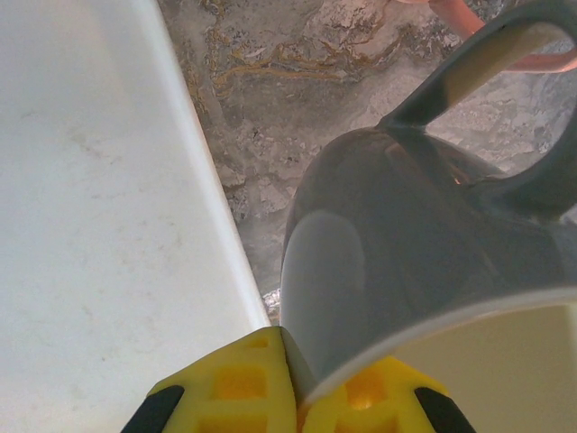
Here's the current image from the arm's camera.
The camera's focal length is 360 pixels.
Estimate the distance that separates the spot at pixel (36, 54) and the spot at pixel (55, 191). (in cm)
5.5 cm
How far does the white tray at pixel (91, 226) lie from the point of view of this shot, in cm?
16.0 cm
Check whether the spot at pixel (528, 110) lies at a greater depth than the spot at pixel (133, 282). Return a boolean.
true
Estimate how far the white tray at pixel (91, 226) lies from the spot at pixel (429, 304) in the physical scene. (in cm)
15.5 cm
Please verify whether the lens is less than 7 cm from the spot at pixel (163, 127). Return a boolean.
false
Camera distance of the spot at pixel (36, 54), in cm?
13.9 cm
